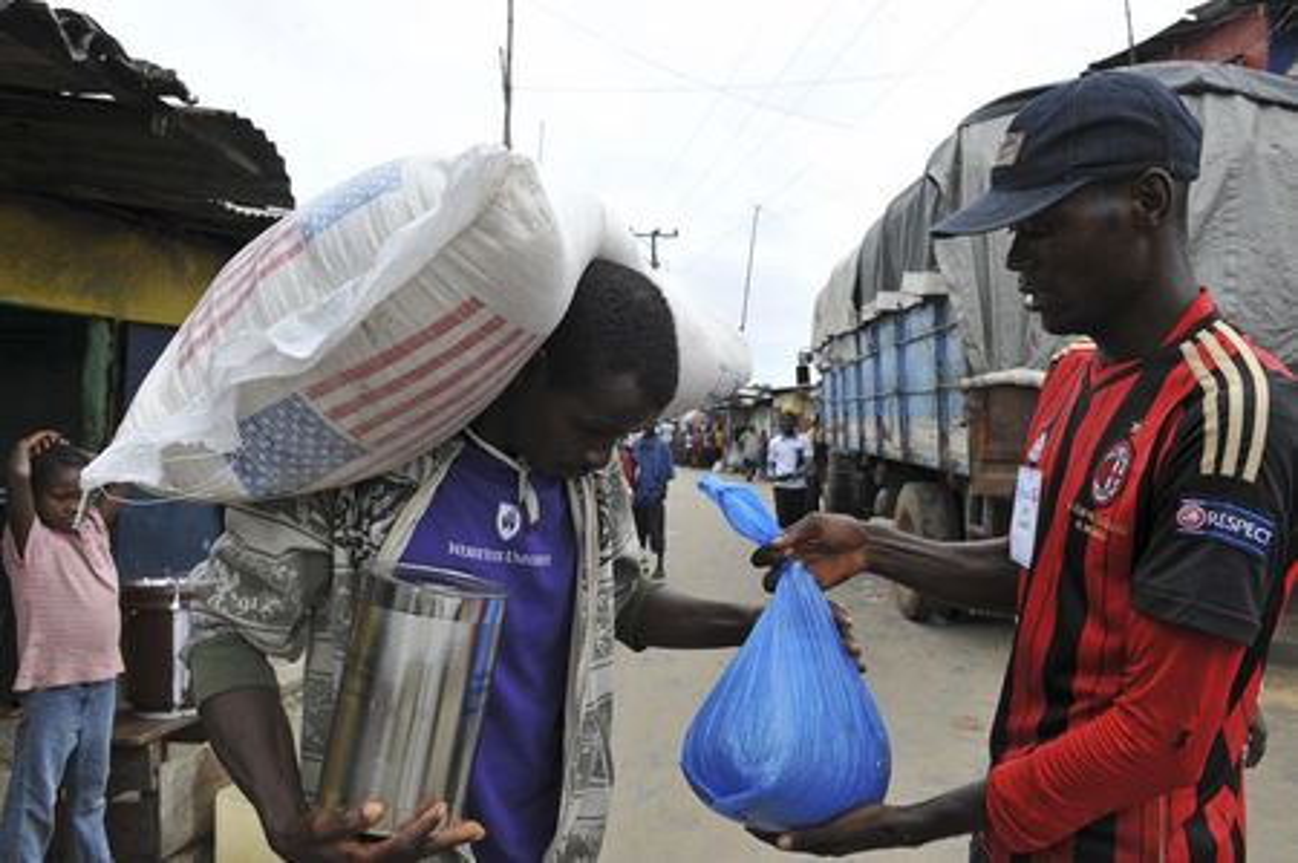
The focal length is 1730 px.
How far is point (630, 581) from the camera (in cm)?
216.6
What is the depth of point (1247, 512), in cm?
179.4
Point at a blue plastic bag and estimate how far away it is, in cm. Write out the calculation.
Location: (786, 705)
Opposite edges: (751, 489), (800, 826)
Span in pixels = sqrt((800 - 751)^2 + (826 - 489)^2) = 341 px
Physical span ≈ 40.8 cm
Depth = focal length * physical span / span in pixels = 1730 * 40.8 / 341 = 207.0 cm
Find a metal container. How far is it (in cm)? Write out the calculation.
Location: (413, 691)
Opposite edges: (373, 832), (445, 570)
Span in pixels = sqrt((445 - 373)^2 + (832 - 570)^2) = 272 px
Physical span ≈ 26.0 cm
Depth = focal length * physical span / span in pixels = 1730 * 26.0 / 272 = 165.4 cm
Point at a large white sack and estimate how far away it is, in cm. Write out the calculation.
Location: (379, 333)
Opposite edges: (85, 471), (627, 235)
Span in pixels = sqrt((627 - 85)^2 + (471 - 235)^2) = 591 px
Physical span ≈ 58.5 cm
Depth = focal length * physical span / span in pixels = 1730 * 58.5 / 591 = 171.2 cm
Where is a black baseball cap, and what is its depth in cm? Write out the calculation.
Location: (1083, 145)
Opposite edges: (933, 226), (1181, 102)
Span in pixels = sqrt((1181 - 933)^2 + (226 - 102)^2) = 277 px
Physical span ≈ 31.4 cm
Depth = focal length * physical span / span in pixels = 1730 * 31.4 / 277 = 196.1 cm
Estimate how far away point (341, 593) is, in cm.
180.0
